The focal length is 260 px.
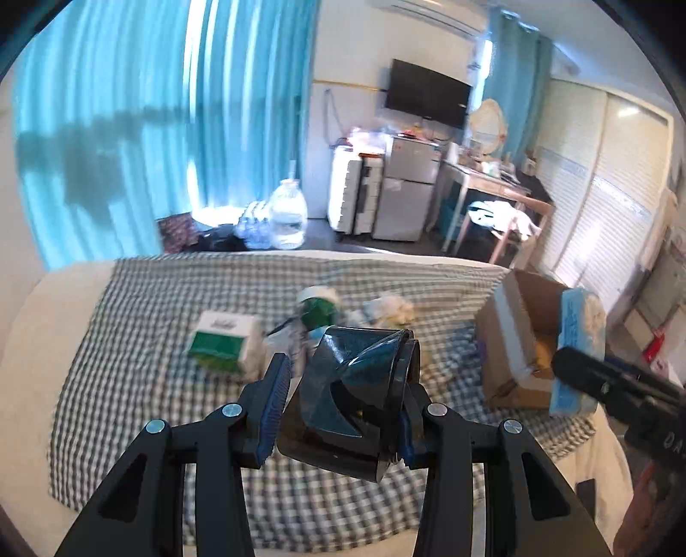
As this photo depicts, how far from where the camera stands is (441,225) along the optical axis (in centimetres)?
211.5

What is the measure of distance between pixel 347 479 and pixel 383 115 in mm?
2121

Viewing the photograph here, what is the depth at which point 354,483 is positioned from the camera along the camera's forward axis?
0.280m

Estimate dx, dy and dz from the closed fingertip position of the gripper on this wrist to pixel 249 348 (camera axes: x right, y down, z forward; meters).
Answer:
(-0.112, 0.039, 0.210)

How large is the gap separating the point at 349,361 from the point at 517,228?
6.124 feet

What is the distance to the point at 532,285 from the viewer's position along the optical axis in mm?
423

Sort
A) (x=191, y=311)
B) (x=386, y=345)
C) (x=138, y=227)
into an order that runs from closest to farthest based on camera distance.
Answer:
(x=386, y=345) → (x=191, y=311) → (x=138, y=227)

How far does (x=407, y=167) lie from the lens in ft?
5.230

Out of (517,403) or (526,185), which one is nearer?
(517,403)

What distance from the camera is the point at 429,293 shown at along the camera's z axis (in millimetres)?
535

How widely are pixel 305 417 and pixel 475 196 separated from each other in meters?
2.112

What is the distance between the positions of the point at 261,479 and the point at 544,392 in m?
0.431

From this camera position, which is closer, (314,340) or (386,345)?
(386,345)

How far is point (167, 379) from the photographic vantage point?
0.348 m

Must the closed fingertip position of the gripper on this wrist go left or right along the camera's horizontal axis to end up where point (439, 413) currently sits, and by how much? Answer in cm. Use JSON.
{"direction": "right", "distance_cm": 3.4}

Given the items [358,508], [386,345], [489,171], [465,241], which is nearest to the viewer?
[386,345]

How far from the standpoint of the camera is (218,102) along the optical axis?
146.0 cm

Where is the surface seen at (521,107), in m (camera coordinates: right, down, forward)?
(1.722, -1.701, 1.469)

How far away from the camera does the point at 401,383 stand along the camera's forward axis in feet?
0.282

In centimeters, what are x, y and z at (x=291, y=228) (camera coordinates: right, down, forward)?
(-26.4, -42.1, 165.8)

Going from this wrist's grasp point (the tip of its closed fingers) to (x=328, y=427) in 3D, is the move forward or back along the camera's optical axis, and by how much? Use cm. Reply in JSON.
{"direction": "back", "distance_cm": 4.6}

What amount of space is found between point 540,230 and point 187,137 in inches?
105.61

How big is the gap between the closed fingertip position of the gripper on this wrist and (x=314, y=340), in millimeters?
283

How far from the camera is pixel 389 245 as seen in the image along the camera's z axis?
6.278ft

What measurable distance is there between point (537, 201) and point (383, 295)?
150.4cm

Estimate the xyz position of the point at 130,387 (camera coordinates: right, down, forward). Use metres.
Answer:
(-0.334, 0.156, 0.322)
